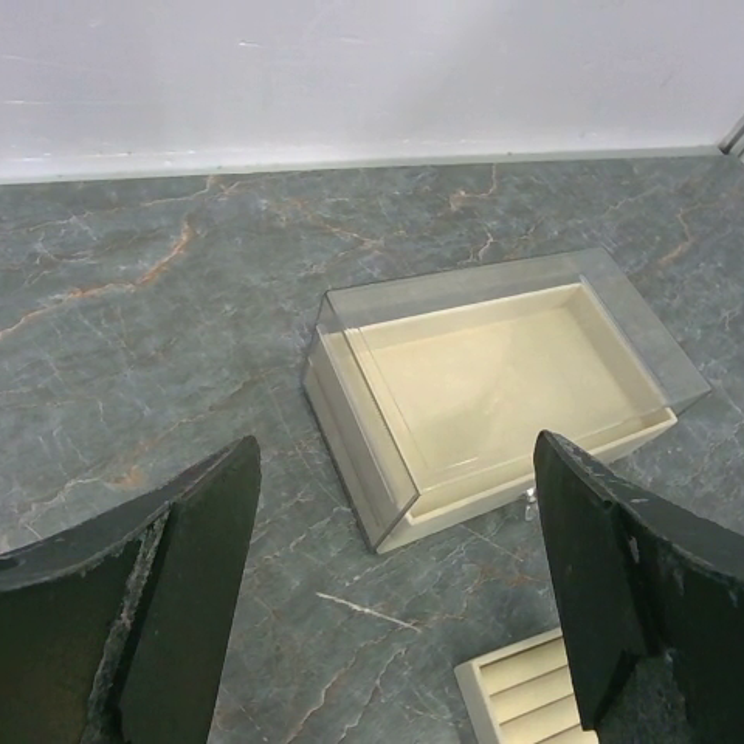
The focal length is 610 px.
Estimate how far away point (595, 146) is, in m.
0.756
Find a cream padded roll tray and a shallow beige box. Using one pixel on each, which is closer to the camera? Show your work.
Cream padded roll tray: pixel (436, 375), depth ≈ 42.8 cm
Shallow beige box: pixel (515, 688), depth ≈ 35.5 cm
Compare the depths: 35.5 < 42.8
Closer: shallow beige box
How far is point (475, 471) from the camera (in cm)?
38.6
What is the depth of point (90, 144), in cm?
49.3
